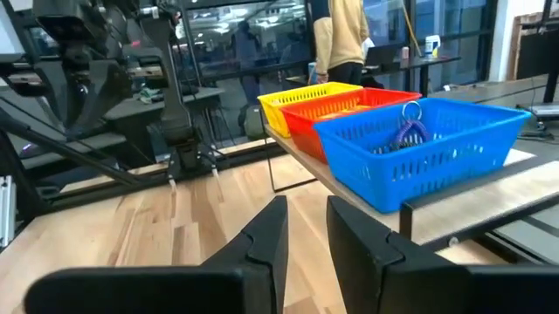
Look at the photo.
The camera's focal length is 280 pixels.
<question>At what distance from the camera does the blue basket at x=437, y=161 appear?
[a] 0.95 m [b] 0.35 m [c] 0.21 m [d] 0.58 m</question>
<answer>[c]</answer>
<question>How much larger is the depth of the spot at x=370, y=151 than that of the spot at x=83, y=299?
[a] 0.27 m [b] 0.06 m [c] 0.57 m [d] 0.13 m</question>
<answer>[a]</answer>
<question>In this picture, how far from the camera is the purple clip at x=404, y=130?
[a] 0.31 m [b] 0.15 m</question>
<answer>[a]</answer>
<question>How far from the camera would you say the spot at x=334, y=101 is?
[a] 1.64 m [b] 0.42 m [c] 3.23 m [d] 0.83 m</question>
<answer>[b]</answer>
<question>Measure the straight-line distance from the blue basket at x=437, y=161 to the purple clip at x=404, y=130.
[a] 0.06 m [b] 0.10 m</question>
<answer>[b]</answer>
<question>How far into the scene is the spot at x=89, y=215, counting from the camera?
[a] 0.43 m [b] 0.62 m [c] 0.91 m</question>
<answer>[b]</answer>
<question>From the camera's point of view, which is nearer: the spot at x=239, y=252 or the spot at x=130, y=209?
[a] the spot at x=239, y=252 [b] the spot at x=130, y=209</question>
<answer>[a]</answer>
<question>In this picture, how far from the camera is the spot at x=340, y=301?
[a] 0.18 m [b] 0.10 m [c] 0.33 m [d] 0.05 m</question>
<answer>[c]</answer>
